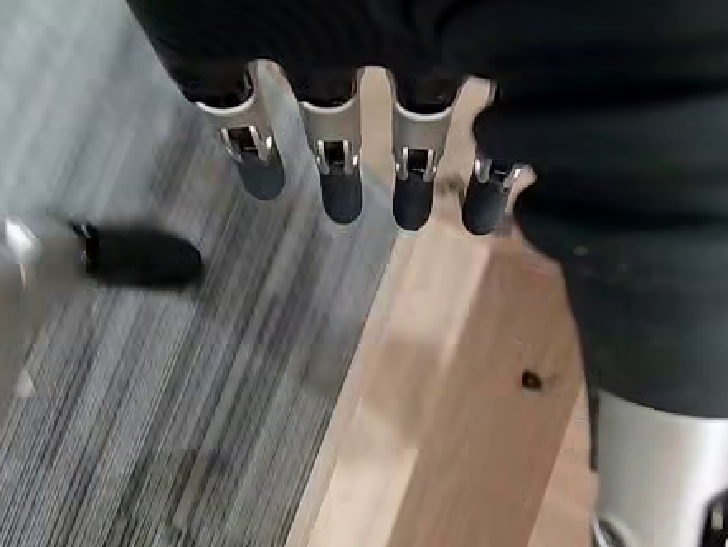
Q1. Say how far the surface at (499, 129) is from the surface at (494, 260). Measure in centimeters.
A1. 62.8 centimeters

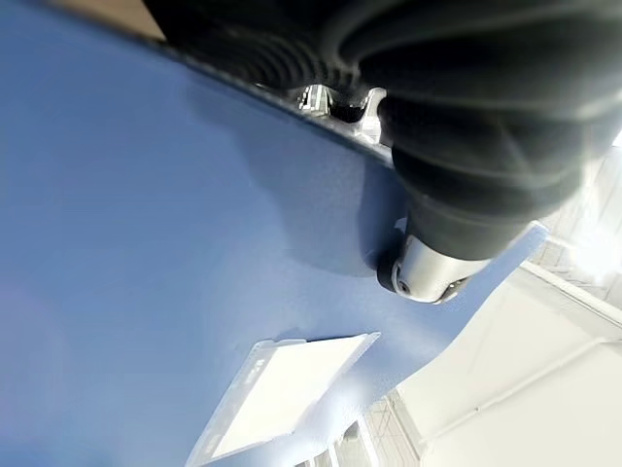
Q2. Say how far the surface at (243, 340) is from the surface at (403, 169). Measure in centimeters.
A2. 10.1 centimeters

